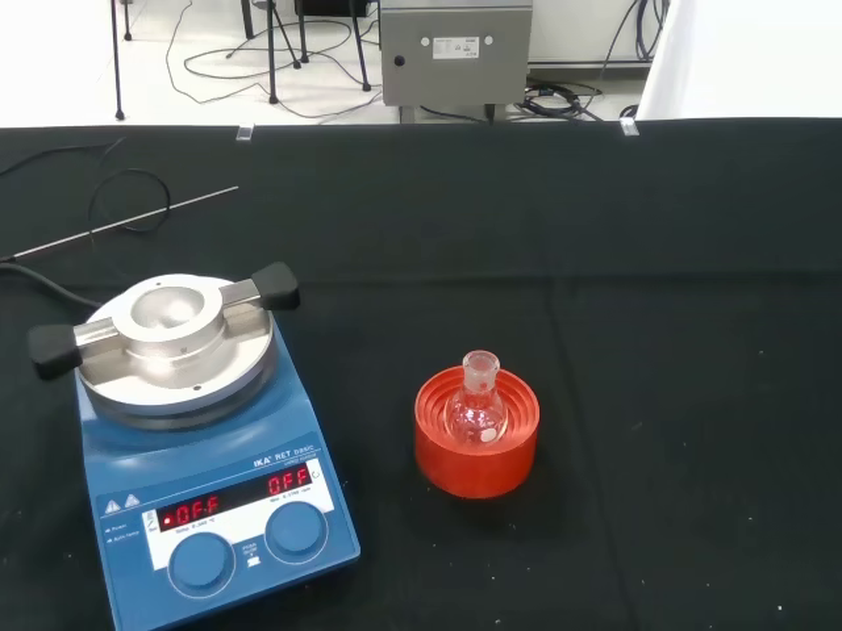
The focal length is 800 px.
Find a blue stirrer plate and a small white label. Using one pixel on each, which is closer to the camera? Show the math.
Blue stirrer plate: pixel (198, 447), depth ≈ 57.4 cm
Small white label: pixel (462, 47), depth ≈ 229.0 cm
Compare the depths: 57.4 < 229.0
Answer: blue stirrer plate
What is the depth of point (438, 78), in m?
2.34
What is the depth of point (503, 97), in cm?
238.8
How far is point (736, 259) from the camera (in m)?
0.83
